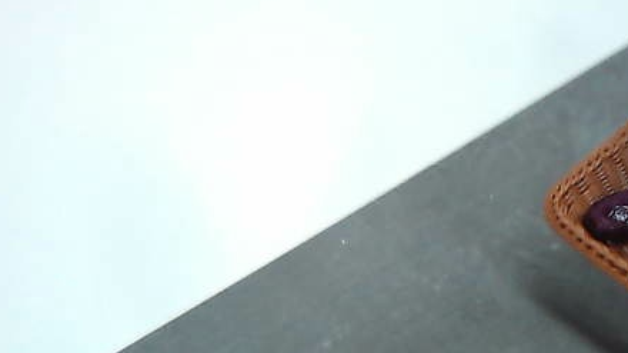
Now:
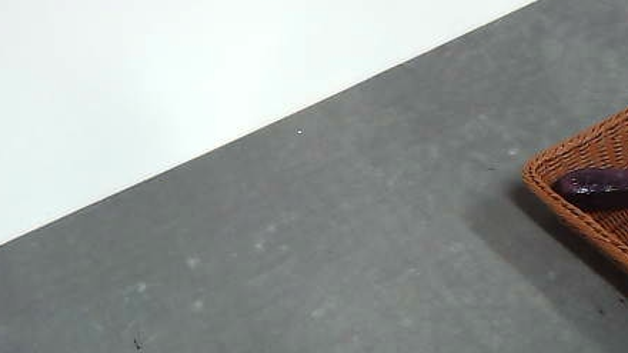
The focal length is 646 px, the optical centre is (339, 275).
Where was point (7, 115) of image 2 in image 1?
[73, 263]
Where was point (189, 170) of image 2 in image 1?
[241, 289]
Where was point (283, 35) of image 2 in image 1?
[320, 155]
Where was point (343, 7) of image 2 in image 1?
[374, 123]
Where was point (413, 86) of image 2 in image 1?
[448, 186]
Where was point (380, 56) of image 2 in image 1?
[413, 160]
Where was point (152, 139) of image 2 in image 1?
[205, 265]
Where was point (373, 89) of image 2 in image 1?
[409, 192]
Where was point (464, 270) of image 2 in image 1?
out of view
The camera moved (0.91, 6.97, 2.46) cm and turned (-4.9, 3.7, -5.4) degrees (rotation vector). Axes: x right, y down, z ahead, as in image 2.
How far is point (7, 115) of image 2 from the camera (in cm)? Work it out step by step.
In image 1: (73, 263)
Lens distortion: small
Without the rotation = (73, 263) rotated by (4.9, -3.7, 5.4) degrees = (26, 178)
Disparity in y = 178 - 115 = 63 px
Pixels from centre = 178 - 275 = -97 px
Depth = (focal length * move down - pixels from centre * move ahead) / disparity = (646 * 6.97 - (-97) * 2.46) / 63 = (4502.62 - (-238.62)) / 63 = 4741.24 / 63 = 75.3 cm
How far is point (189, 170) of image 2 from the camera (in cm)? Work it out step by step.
In image 1: (241, 289)
Lens distortion: small
Without the rotation = (241, 289) rotated by (4.9, -3.7, 5.4) degrees = (199, 222)
Disparity in y = 222 - 170 = 52 px
Pixels from centre = 222 - 275 = -53 px
Depth = (focal length * move down - pixels from centre * move ahead) / disparity = (646 * 6.97 - (-53) * 2.46) / 52 = (4502.62 - (-130.38)) / 52 = 4633 / 52 = 89.1 cm
